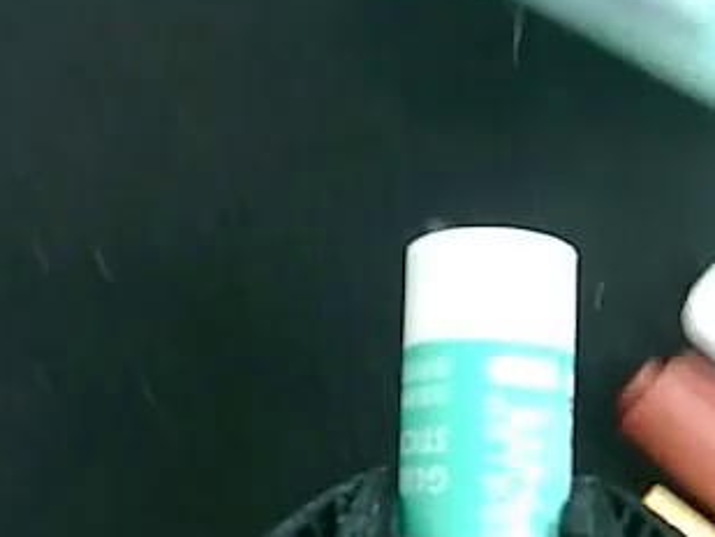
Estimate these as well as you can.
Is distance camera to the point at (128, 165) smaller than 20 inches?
Yes.
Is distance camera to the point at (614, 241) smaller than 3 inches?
No.
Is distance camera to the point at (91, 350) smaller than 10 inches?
Yes.
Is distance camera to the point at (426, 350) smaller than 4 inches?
No.
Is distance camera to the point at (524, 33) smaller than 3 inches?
No.
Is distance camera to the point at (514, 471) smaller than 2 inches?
No.
